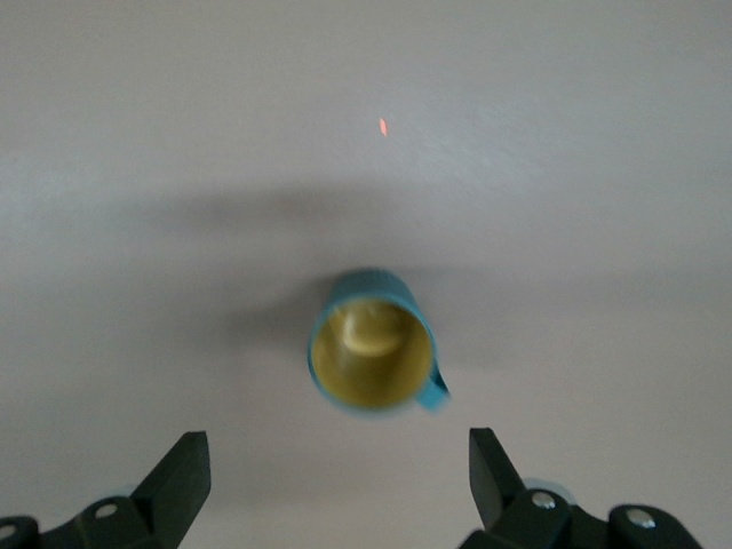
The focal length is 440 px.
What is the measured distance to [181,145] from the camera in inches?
13.51

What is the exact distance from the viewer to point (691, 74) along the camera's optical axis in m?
0.329

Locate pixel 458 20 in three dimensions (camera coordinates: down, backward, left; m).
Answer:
(-0.188, -0.322, -0.065)

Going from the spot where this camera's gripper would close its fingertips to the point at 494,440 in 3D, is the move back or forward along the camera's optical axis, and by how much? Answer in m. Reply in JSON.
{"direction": "back", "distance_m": 0.027}

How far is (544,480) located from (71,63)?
52.7cm

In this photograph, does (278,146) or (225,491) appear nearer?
(278,146)

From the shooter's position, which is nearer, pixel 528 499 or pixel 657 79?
pixel 528 499

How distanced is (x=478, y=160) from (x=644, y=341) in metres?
0.212

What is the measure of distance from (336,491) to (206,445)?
0.302 metres

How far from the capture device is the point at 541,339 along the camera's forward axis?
376 millimetres

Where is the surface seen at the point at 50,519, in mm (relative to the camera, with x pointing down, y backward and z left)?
(233, -420, 304)

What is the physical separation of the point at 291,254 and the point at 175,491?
0.251 m

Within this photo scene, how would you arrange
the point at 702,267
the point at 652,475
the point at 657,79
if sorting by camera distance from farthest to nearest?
the point at 652,475
the point at 702,267
the point at 657,79

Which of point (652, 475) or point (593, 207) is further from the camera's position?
point (652, 475)

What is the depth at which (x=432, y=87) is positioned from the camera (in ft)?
1.091

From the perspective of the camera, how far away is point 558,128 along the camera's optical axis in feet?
1.109

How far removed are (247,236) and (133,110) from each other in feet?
0.420

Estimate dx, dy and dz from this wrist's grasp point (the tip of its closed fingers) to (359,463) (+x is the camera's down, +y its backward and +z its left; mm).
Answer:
(112, -240, -2)

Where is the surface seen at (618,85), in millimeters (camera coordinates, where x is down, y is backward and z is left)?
(-144, -331, -188)

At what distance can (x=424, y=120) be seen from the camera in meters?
0.338

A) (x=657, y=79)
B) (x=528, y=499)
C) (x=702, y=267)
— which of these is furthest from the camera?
(x=702, y=267)

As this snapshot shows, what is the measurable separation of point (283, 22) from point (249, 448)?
1.168ft

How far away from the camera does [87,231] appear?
359 millimetres

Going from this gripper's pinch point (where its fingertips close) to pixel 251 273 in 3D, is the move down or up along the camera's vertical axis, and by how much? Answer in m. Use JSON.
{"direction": "up", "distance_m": 0.062}

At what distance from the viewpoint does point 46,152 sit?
0.345 m

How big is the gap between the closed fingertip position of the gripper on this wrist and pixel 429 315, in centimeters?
21.9

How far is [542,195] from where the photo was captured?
34.9cm
